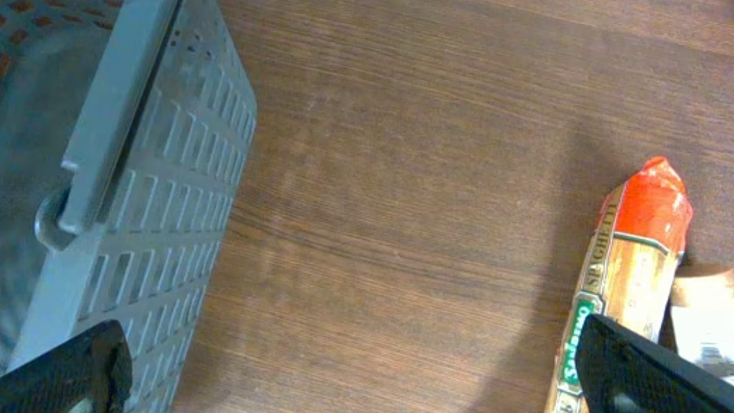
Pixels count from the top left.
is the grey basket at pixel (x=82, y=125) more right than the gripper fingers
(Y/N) N
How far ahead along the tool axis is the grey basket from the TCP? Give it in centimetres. 6.6cm or so.
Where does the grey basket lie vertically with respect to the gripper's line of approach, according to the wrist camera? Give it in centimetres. I'd say 2.5cm up.
